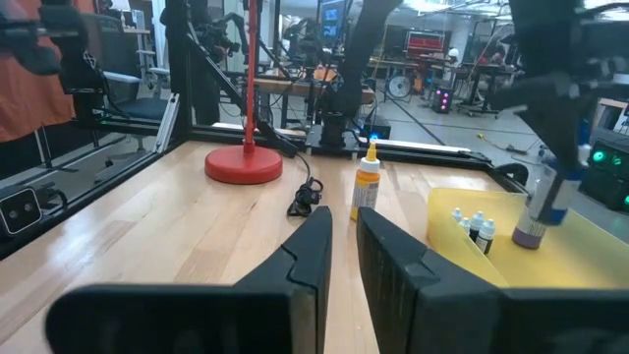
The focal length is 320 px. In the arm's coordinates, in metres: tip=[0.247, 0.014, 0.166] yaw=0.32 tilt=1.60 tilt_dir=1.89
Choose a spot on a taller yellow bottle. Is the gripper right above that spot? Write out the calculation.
Taller yellow bottle: at (367, 182)
Where the gripper would land: below the image
Offset right in the image ≈ 0.070 m
Offset up in the image ≈ 0.316 m
Image right, in the arm's axes = (cos(yaw), sin(yaw)) = (cos(0.32), sin(0.32)) = (0.949, 0.315)
Image up, in the arm's axes = (-sin(yaw), cos(yaw)) = (-0.315, 0.949)
Move = offset right × image right + offset up × image up = 0.070 × (0.949, 0.315) + 0.316 × (-0.315, 0.949) = (-0.033, 0.322) m
New position = tip + move = (0.247, 0.014) + (-0.033, 0.322) = (0.214, 0.336) m
Distance to move = √((-0.033)² + 0.322²) = 0.324 m
Lined up (within 0.02 m)? 0.324 ≥ 0.02, so no
